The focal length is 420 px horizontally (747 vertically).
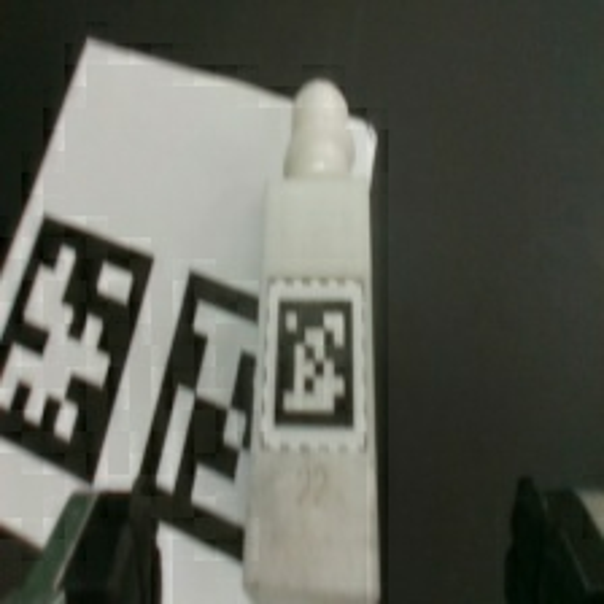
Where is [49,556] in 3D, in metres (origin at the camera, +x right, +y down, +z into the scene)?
(-0.041, 0.023, 0.069)

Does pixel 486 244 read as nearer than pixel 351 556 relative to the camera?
No

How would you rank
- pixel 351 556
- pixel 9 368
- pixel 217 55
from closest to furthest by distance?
1. pixel 351 556
2. pixel 9 368
3. pixel 217 55

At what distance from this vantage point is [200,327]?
14.9 cm

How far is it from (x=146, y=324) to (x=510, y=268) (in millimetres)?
126

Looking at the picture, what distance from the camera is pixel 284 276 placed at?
0.12 m

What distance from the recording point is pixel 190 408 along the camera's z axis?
141 mm

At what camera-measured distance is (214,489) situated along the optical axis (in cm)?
13.2

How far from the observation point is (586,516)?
72 millimetres

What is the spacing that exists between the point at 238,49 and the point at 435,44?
0.08 metres

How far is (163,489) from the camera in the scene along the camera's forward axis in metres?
0.13

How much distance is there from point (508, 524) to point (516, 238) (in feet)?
0.18

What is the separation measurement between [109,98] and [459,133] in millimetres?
145

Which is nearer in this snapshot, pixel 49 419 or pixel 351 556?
pixel 351 556

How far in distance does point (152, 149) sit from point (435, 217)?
0.11 meters

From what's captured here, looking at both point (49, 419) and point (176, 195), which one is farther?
point (176, 195)

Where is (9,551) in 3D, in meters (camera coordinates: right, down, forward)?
(-0.093, 0.045, 0.133)

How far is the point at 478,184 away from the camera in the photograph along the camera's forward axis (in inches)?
6.08

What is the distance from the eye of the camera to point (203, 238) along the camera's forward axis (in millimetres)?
159

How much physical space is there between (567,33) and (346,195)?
11.3 cm

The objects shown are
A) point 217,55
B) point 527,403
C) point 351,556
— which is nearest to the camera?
point 351,556

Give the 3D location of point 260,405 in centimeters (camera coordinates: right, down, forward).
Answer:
(-1.2, 1.5, 10.6)

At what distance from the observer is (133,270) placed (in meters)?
0.16
